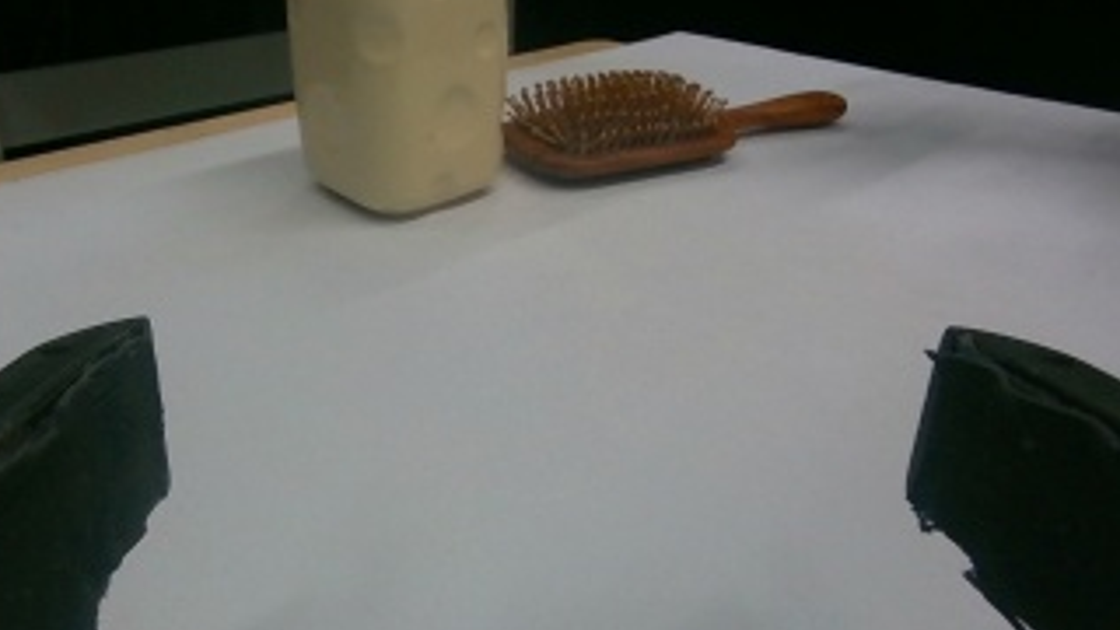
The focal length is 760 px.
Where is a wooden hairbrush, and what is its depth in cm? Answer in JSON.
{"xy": [610, 120], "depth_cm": 40.9}
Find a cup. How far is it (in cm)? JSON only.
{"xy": [397, 5], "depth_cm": 30.6}
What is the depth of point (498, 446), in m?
0.223
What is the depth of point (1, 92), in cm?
151.6
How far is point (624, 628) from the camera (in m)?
0.171
